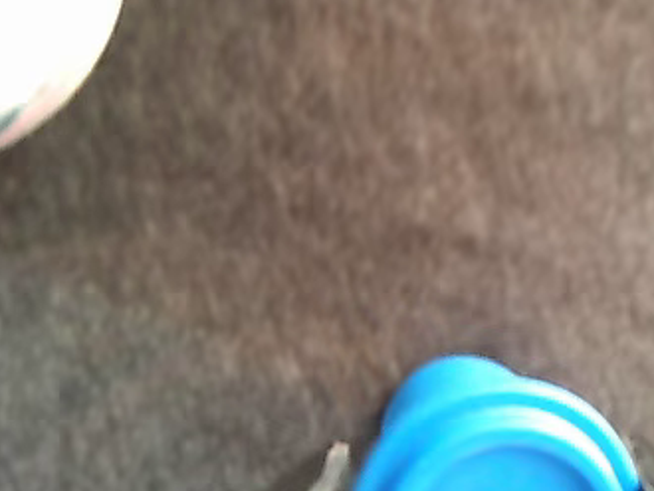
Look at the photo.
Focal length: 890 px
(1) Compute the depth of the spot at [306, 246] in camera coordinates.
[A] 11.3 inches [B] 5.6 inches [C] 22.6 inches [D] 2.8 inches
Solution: B
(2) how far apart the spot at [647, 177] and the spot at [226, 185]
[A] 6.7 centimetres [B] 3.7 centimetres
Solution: A
